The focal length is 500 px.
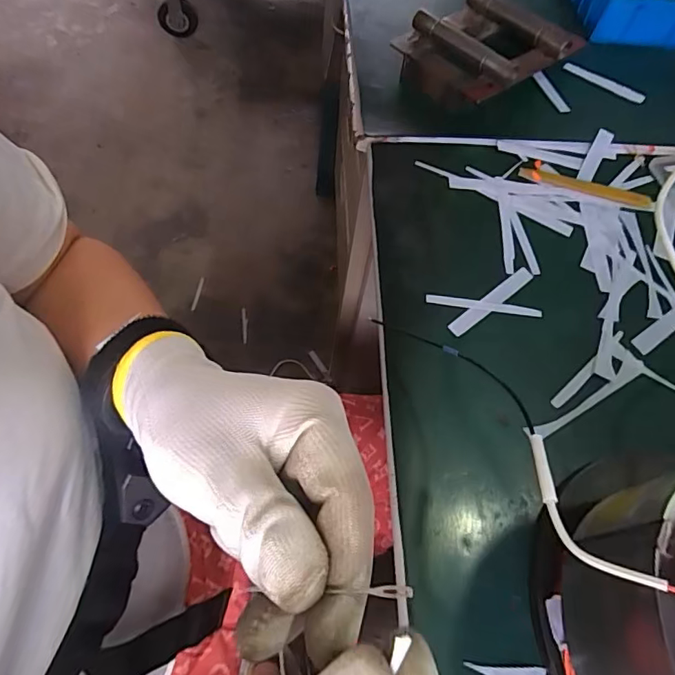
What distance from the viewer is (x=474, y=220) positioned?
45.9 cm

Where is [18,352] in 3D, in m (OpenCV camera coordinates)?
(-0.152, 0.005, 0.242)

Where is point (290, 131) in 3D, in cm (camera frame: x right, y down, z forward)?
(-15.7, -69.8, 159.3)

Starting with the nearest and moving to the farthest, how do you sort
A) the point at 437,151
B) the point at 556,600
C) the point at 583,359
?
the point at 556,600
the point at 583,359
the point at 437,151

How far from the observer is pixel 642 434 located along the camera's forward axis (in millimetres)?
382

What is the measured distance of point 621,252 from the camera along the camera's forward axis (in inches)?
17.93

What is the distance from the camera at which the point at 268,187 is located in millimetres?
1470

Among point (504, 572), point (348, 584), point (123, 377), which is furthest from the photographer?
point (504, 572)

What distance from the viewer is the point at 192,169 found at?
4.869 ft

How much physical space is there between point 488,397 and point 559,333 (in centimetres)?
8.6

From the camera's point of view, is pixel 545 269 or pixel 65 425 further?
pixel 545 269

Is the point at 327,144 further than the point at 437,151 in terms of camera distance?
Yes

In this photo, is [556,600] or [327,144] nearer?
[556,600]

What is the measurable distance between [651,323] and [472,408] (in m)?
0.176

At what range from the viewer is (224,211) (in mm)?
1436

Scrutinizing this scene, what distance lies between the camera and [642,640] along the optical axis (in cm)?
27.3

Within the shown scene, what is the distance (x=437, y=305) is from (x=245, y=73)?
1650mm

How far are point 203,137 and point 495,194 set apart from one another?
4.474 feet

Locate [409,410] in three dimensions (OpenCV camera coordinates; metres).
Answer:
(0.058, 0.055, 0.411)

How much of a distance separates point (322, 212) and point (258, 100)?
58.7 centimetres

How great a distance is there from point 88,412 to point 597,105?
59.3 centimetres

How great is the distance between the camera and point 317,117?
1.606m

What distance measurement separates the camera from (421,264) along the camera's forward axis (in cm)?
43.2
